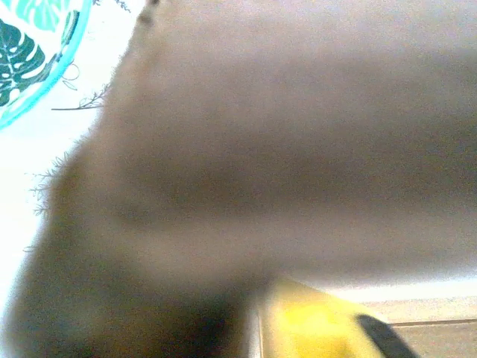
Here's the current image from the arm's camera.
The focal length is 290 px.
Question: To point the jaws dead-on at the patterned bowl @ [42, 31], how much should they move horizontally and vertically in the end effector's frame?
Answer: left: 8.8 centimetres, up: 7.5 centimetres

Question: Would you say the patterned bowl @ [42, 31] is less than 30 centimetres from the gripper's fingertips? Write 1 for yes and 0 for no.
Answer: 1

